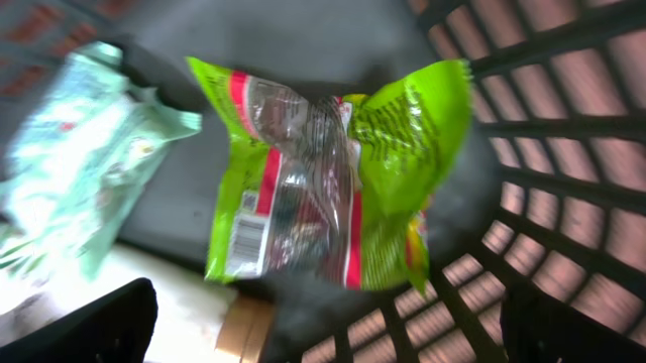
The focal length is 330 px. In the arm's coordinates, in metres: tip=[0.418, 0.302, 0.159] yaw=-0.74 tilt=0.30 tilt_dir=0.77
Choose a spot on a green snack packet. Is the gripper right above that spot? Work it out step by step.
Green snack packet: pixel (341, 160)
Going straight down, the gripper lands at: (319, 202)
Offset right in the picture ≈ 0.011 m
Offset up in the picture ≈ 0.032 m
Picture right, in the arm's axes = (cos(yaw), sin(yaw)) = (cos(-0.74), sin(-0.74)) = (0.738, -0.674)
Picture up, in the arm's axes = (-sin(yaw), cos(yaw)) = (0.674, 0.738)
Move = offset right × picture right + offset up × picture up = 0.011 × (0.738, -0.674) + 0.032 × (0.674, 0.738) = (0.030, 0.016) m
New position = tip + move = (0.418, 0.302) + (0.030, 0.016) = (0.448, 0.318) m
Length of the move = √(0.030² + 0.016²) = 0.034 m
Lined up (within 0.02 m)? 0.034 ≥ 0.02, so no
